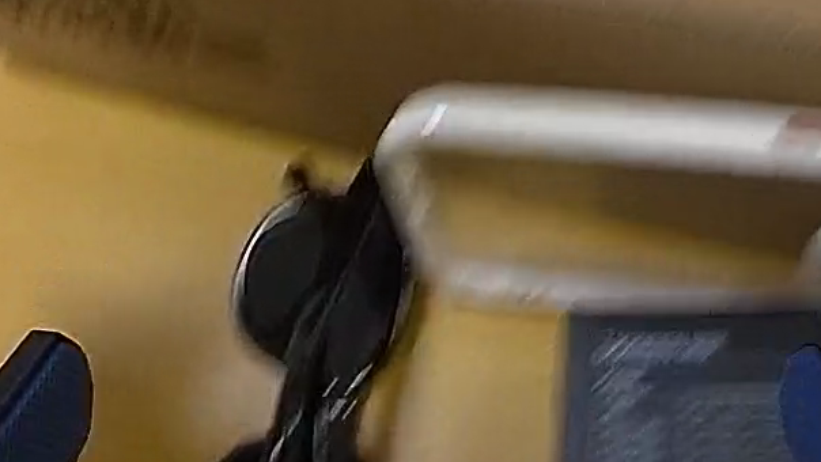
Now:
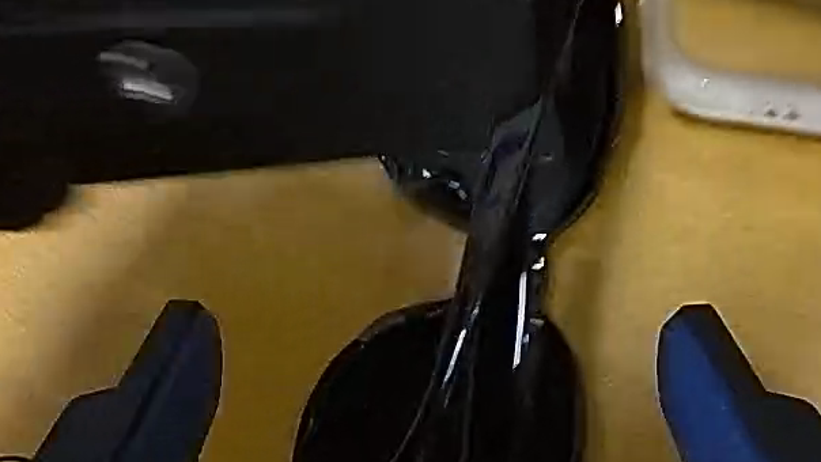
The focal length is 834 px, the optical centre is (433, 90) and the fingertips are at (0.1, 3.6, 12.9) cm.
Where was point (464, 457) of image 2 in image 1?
out of view
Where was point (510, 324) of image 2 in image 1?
[310, 442]
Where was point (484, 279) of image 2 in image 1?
[295, 410]
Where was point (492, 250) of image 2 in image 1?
[305, 401]
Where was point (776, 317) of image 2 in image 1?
[529, 443]
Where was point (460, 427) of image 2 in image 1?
out of view
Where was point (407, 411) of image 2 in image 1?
out of view
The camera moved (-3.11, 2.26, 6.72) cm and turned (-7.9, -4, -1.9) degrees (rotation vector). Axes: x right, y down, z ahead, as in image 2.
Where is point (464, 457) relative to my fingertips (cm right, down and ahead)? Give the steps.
Same point in image 1: out of view, so can't triangulate
Estimated depth ~ 13.0 cm
Right of the camera ~ 0.5 cm
Down from the camera ~ 6.1 cm
From the fingertips = (right, down, depth) - fingertips = (0.5, 6.1, 13.0) - (0.1, 3.6, 12.9) = (0.4, 2.5, 0.1) cm
Between the fingers? no
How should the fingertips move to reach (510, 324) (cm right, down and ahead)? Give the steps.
Same point in image 1: (310, 442)
Lens distortion: too large to triangulate
Estimated depth ~ 14.0 cm
Right of the camera ~ 1.3 cm
Down from the camera ~ 4.1 cm
From the fingertips = (right, down, depth) - fingertips = (1.3, 4.1, 14.0) - (0.1, 3.6, 12.9) = (1.2, 0.5, 1.1) cm
Between the fingers? maybe
